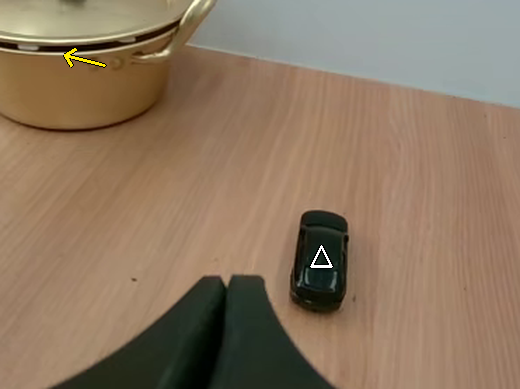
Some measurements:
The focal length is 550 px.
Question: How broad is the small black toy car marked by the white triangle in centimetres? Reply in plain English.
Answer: 2.6 centimetres, roughly.

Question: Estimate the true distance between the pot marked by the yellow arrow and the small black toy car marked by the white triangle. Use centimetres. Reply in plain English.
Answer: They're about 18.9 centimetres apart.

